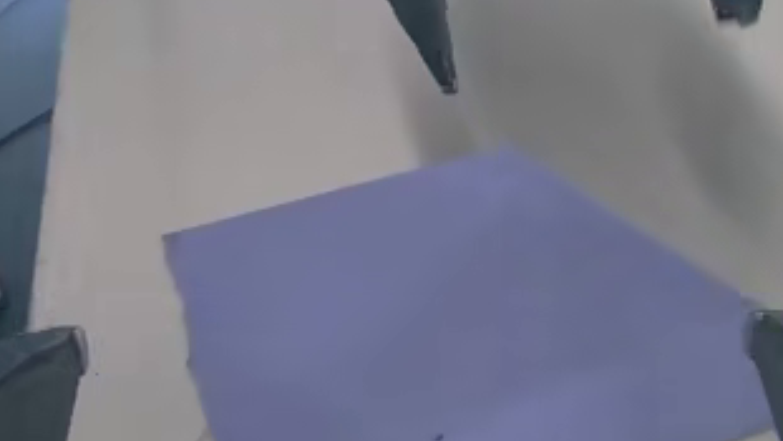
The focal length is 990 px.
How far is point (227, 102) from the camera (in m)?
0.26
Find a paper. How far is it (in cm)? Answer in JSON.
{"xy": [451, 346], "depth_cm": 20.9}
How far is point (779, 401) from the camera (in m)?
0.10
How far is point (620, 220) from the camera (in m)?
0.23
